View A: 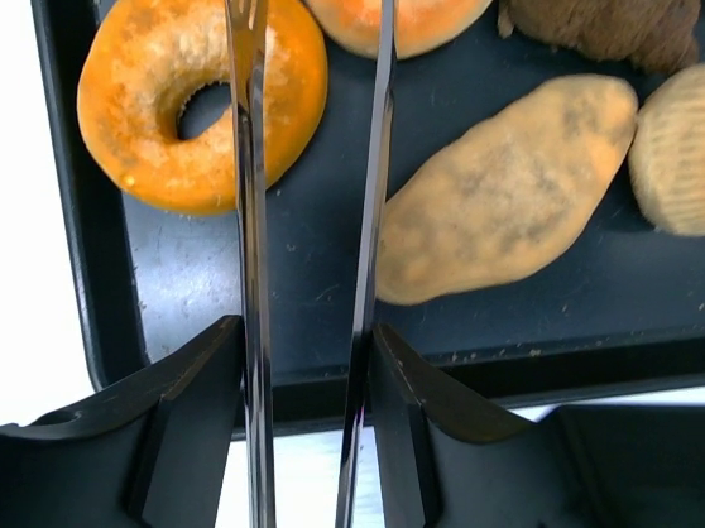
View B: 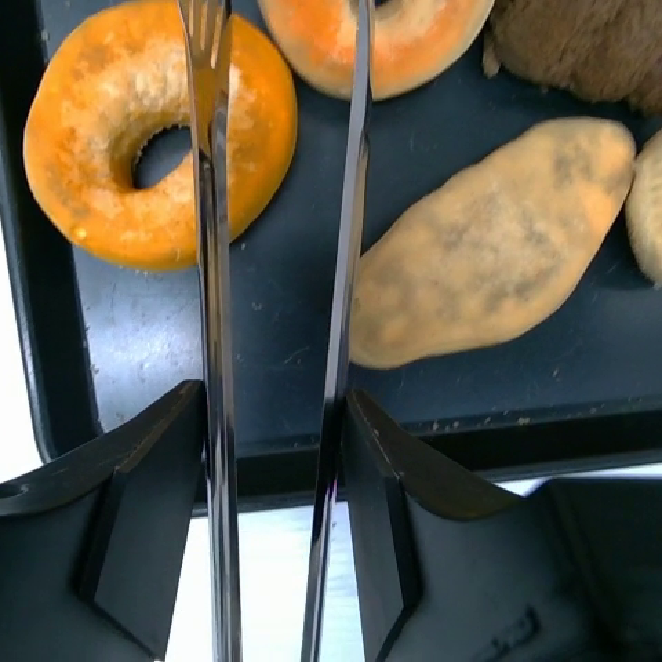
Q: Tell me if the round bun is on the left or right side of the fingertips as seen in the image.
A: left
